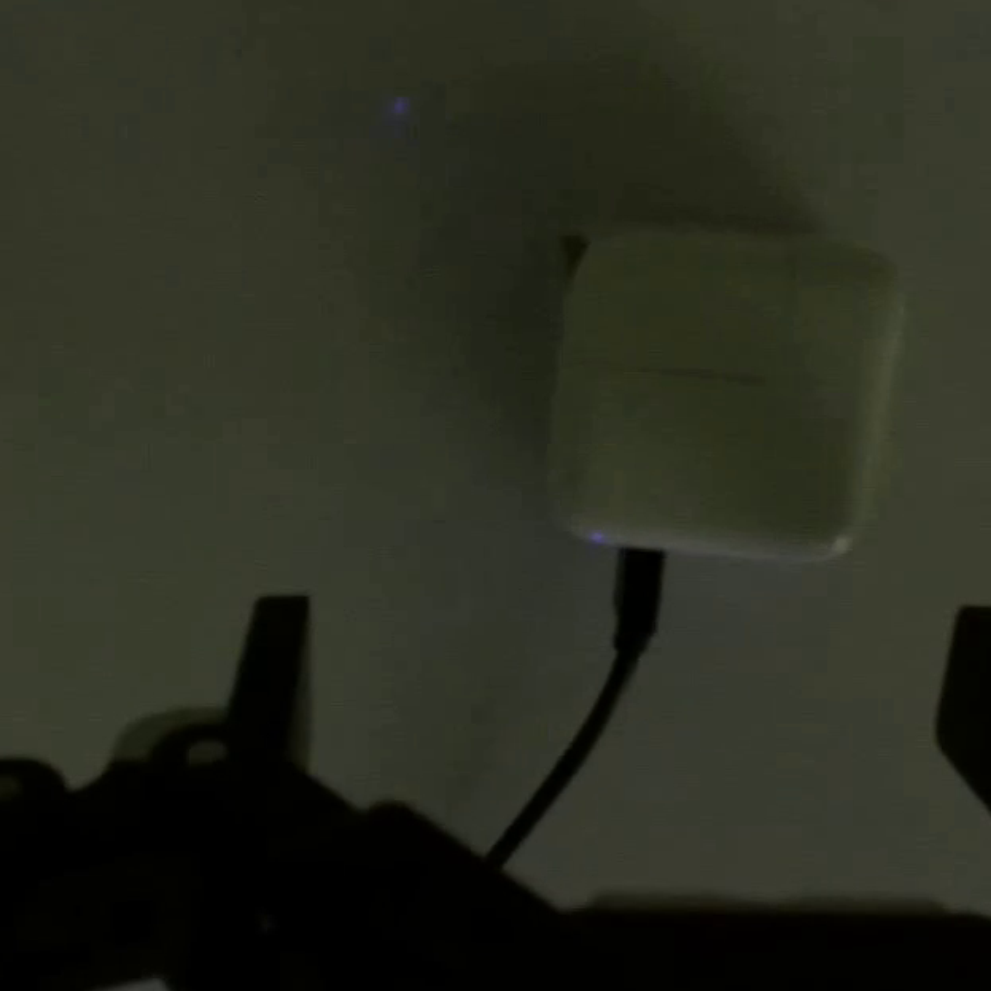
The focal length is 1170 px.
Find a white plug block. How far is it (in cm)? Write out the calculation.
Location: (727, 326)
Endpoints: (559, 373), (886, 411)
Apparent size = sqrt((886 - 559)**2 + (411 - 373)**2) = 329 px
True size ~ 4.4 cm
Depth = focal length * true size / apparent size = 1170 * 4.4 / 329 = 15.6 cm
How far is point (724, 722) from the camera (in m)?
0.21
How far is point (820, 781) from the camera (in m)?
0.21
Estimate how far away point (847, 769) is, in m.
0.21
